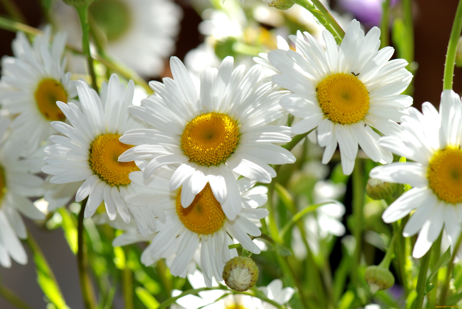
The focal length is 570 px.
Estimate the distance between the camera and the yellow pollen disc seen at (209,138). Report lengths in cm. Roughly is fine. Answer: 19 cm.
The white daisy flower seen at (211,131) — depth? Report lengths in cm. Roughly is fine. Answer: 19 cm.
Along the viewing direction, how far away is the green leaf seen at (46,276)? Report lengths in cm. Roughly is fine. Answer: 25 cm.
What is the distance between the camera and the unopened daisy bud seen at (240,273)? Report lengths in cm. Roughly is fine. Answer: 18 cm.
